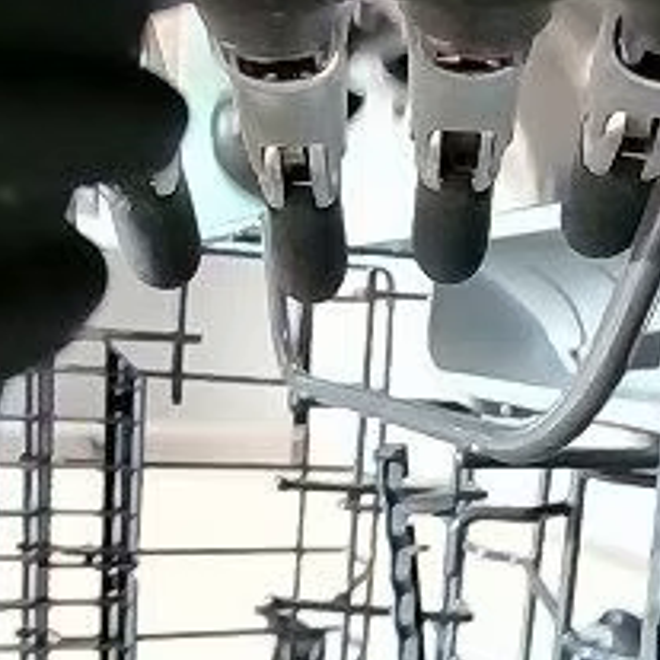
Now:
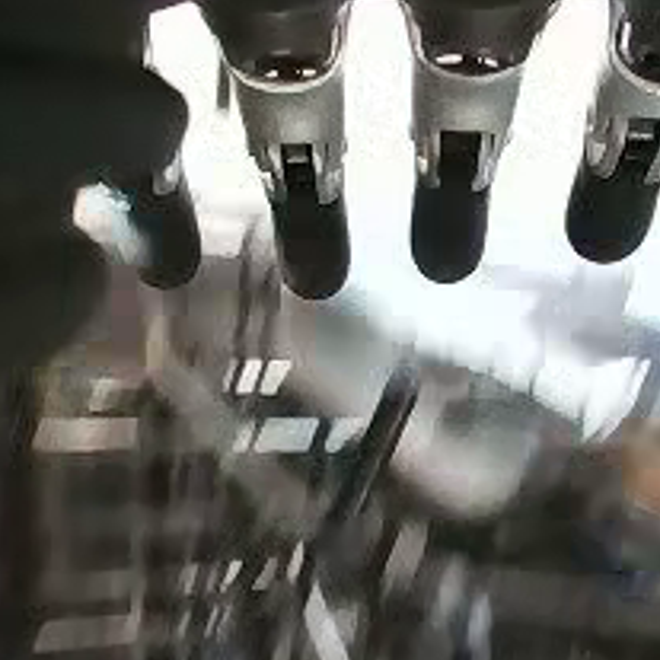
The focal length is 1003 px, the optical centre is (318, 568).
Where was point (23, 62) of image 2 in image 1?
on the gripper
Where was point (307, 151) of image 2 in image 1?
on the gripper
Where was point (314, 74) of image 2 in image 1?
on the gripper
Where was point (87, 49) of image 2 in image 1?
on the gripper
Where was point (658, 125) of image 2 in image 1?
on the gripper
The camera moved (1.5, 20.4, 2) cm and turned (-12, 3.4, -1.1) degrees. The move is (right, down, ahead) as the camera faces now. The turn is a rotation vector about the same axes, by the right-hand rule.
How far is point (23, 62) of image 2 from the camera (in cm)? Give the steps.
Match in image 1: it moves with the camera, so can't triangulate
Depth ≈ 5.4 cm
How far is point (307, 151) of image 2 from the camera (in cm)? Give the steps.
Match in image 1: it moves with the camera, so can't triangulate
Depth ≈ 14.6 cm
